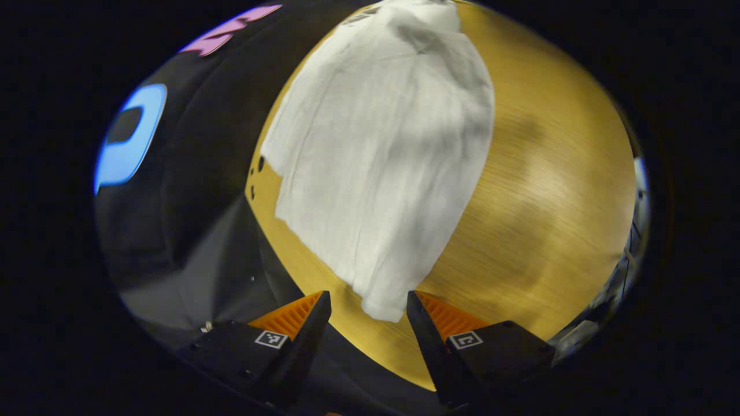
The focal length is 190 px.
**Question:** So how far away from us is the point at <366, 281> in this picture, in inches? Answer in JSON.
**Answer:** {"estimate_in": 6.2}

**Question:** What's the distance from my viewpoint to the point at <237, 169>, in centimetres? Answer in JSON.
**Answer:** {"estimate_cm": 43.9}

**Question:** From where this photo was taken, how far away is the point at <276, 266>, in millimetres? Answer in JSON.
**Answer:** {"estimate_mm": 525}

